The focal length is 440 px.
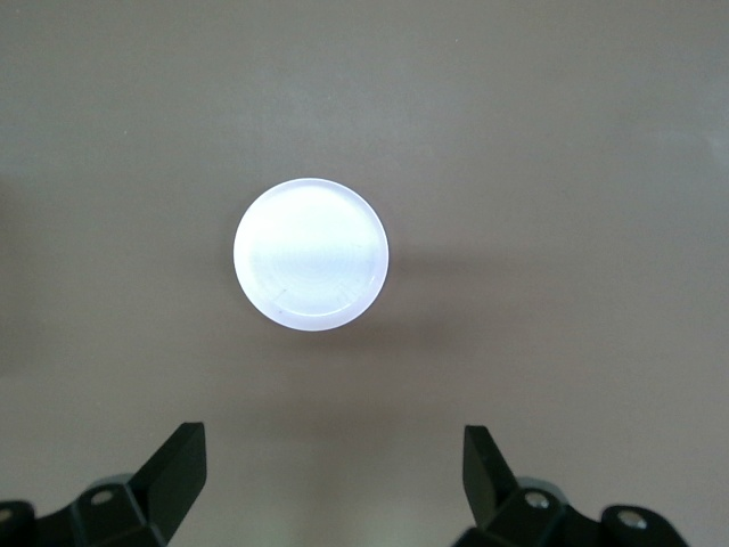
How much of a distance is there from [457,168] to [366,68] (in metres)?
0.158

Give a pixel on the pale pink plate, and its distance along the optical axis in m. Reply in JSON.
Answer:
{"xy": [311, 252], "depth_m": 0.544}

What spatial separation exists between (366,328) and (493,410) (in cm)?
20.7

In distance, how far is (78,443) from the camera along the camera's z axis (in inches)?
22.90

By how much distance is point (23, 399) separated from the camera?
1.864 feet

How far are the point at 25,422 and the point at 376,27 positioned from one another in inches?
26.23

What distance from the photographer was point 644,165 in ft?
1.773

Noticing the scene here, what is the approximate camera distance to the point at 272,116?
0.516 m

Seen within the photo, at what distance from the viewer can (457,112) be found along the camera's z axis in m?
0.522

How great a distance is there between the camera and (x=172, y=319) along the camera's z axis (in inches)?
21.90

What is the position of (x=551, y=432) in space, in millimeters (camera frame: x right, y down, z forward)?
(252, 215, 599)

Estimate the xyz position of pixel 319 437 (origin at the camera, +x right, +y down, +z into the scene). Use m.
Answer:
(-0.064, 0.217, 0.590)

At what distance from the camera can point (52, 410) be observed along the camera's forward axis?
0.572 metres

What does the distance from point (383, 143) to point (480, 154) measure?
0.387ft

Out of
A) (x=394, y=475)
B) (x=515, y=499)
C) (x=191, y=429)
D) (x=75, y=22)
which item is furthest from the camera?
(x=394, y=475)

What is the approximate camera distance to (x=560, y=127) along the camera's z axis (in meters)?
0.529

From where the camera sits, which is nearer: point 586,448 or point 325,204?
point 325,204

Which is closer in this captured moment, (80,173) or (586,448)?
(80,173)
